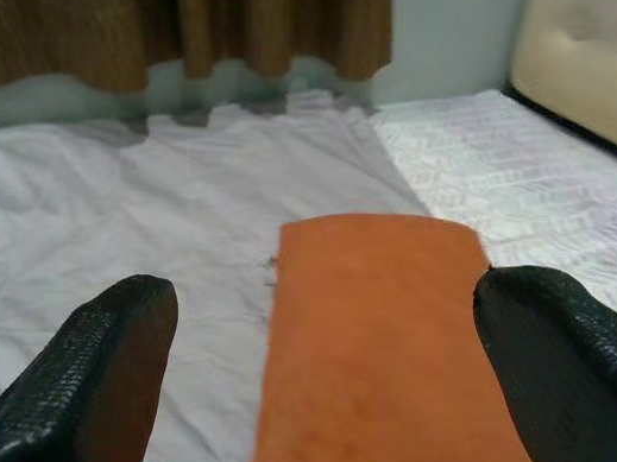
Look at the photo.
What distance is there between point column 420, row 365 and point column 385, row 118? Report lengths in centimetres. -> Approximately 72.3 cm.
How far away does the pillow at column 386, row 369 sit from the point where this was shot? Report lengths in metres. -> Approximately 0.320 m.
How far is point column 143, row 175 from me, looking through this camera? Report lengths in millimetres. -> Approximately 721 mm.
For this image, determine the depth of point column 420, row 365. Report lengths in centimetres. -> Approximately 32.2 cm.
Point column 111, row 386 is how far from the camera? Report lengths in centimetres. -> Approximately 6.5 cm.
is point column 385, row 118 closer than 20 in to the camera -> No.
